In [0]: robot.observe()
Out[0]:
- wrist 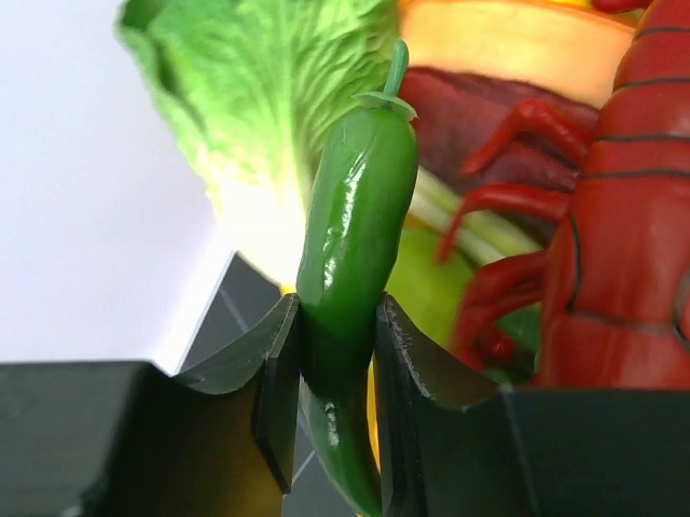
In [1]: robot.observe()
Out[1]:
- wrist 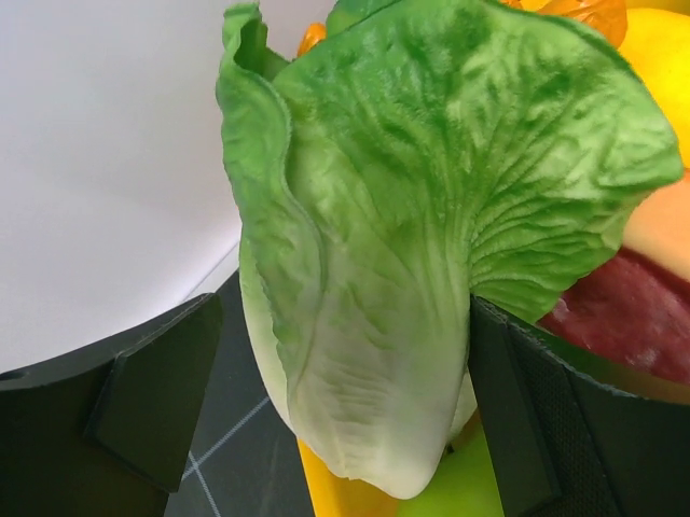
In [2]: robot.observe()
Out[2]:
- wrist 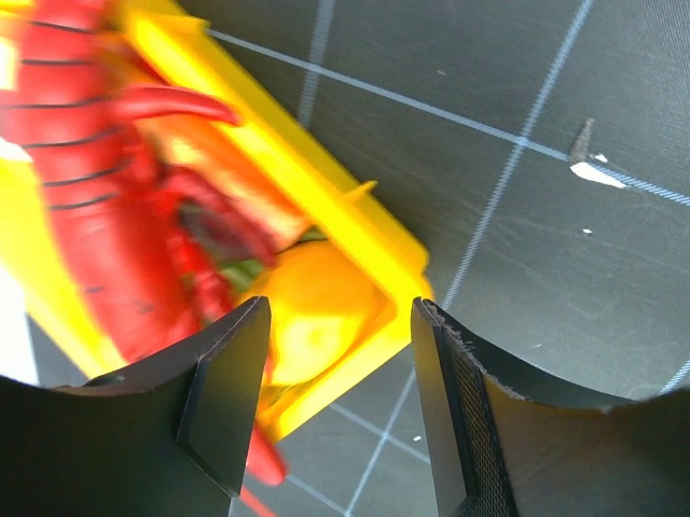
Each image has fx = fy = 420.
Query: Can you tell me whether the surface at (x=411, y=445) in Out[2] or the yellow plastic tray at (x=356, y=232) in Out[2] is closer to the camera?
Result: yellow plastic tray at (x=356, y=232) in Out[2]
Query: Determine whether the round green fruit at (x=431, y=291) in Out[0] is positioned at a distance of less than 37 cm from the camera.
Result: Yes.
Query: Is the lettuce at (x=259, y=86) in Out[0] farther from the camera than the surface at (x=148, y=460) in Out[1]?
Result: Yes.
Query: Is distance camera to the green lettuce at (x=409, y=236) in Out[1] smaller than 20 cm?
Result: Yes.
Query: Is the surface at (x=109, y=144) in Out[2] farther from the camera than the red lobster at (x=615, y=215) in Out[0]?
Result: Yes.
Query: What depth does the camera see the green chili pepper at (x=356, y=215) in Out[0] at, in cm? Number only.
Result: 12
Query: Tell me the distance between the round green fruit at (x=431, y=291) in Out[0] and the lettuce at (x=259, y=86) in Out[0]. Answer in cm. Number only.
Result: 12
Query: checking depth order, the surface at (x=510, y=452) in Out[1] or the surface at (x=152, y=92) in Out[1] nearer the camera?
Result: surface at (x=510, y=452) in Out[1]
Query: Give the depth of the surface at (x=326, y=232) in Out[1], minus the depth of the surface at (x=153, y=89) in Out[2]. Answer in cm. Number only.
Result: -7
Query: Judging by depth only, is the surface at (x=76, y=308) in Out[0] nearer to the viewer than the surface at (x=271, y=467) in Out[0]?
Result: No.
